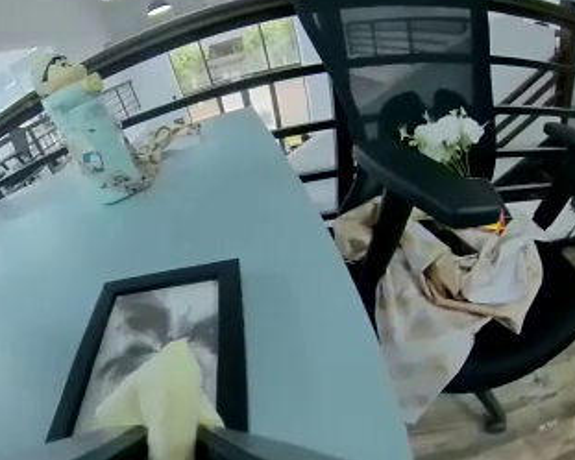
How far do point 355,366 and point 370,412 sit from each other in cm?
2.5

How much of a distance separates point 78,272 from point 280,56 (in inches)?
270.87

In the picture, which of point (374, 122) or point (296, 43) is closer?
point (374, 122)

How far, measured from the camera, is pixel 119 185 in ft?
1.069

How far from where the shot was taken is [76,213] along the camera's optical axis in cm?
34.0

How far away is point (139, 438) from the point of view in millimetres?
67

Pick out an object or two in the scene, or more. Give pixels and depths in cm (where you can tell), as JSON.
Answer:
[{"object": "cloth", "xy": [169, 425], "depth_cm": 7.6}, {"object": "office chair", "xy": [448, 196]}]

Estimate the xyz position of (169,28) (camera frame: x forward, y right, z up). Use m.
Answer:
(0.677, -0.275, 0.592)

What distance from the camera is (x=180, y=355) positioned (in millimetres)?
95

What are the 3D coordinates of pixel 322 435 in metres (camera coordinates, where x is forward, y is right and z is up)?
(0.111, 0.023, -0.090)

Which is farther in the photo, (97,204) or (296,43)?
(296,43)

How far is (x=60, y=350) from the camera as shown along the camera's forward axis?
14.0 centimetres

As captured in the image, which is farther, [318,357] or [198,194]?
[198,194]

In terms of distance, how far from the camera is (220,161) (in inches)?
15.98

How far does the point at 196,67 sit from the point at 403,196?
6773 millimetres

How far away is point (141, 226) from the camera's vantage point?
0.278m

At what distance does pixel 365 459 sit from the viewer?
103mm

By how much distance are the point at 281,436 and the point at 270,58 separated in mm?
6974
